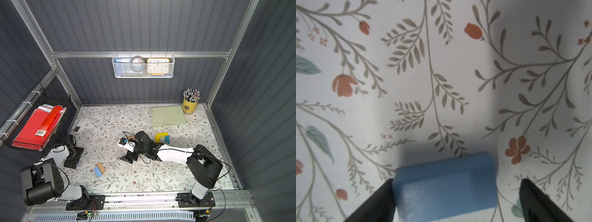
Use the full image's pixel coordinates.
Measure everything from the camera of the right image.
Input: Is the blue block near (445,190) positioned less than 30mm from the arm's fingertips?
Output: Yes.
